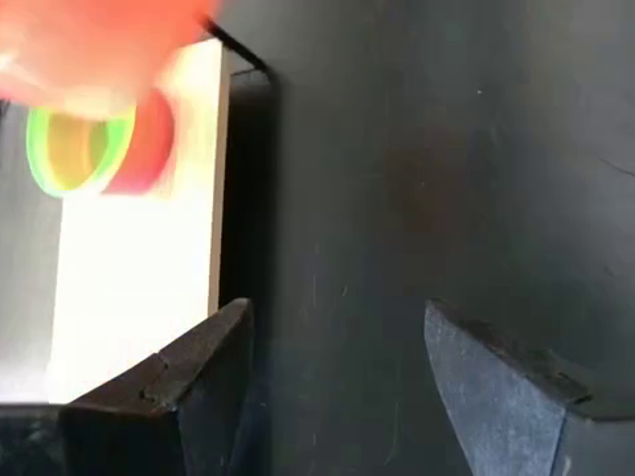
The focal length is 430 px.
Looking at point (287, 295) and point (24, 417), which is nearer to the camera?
point (24, 417)

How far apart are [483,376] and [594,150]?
0.219m

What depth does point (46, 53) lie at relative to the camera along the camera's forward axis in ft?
0.415

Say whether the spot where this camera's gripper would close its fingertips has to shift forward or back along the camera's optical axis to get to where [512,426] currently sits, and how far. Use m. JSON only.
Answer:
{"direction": "back", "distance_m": 0.039}

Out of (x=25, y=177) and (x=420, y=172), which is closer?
(x=420, y=172)

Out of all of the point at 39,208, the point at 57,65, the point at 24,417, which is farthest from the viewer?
the point at 39,208

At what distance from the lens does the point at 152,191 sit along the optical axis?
1.173 feet

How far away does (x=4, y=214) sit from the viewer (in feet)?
6.906

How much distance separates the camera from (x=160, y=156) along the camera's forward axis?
1.127 feet

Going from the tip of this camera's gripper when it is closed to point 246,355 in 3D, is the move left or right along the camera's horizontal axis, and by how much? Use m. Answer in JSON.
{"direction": "left", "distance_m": 0.022}

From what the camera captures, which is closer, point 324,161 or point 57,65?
point 57,65

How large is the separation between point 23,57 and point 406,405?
0.270 meters

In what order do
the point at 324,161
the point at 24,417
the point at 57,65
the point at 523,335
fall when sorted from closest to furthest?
the point at 24,417 < the point at 57,65 < the point at 523,335 < the point at 324,161

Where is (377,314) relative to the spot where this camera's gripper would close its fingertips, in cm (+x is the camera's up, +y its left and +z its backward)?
(-3.2, -3.5, -18.6)

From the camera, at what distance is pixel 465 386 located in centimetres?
8.6

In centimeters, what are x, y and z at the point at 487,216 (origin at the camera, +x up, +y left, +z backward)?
(1.3, -10.4, -26.6)

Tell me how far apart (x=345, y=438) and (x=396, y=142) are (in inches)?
8.34

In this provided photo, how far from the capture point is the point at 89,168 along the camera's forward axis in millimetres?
349

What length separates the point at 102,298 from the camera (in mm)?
378

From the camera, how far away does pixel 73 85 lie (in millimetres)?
136

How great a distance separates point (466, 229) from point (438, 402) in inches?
4.36

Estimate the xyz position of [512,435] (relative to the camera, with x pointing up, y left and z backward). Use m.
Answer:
(-0.032, -0.032, -0.071)

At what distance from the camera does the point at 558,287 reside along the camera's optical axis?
246mm

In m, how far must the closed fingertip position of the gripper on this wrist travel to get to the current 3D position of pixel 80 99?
0.112

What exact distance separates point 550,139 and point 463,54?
0.080m

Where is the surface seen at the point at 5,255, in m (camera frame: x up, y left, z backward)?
(-0.090, 1.565, -2.075)

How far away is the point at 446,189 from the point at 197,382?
24.3 cm
